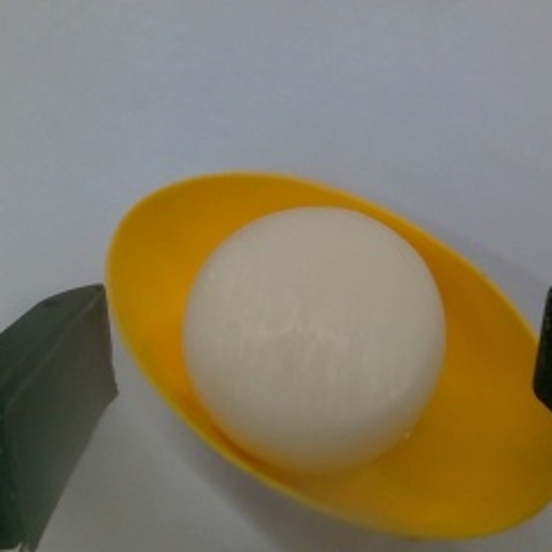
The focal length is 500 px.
Across the image, toward the yellow dish located at x=470, y=477, which way does the white ball need to go? Left or right? right
Is the white ball too wide to fit between the fingers when they open to 8cm? no
In image coordinates, must the yellow dish located at x=470, y=477 move up or down to reach the white ball? up
